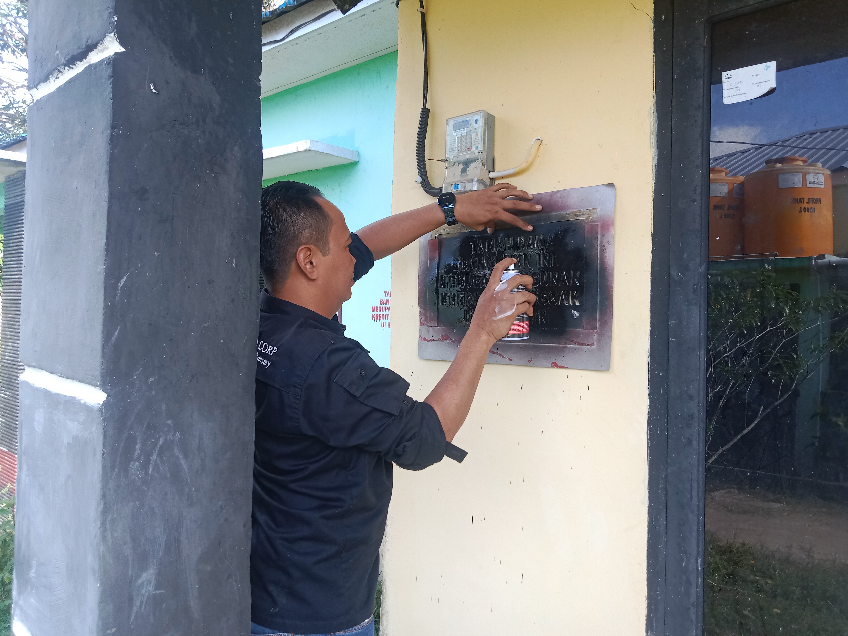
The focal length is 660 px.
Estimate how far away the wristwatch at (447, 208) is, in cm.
157.0
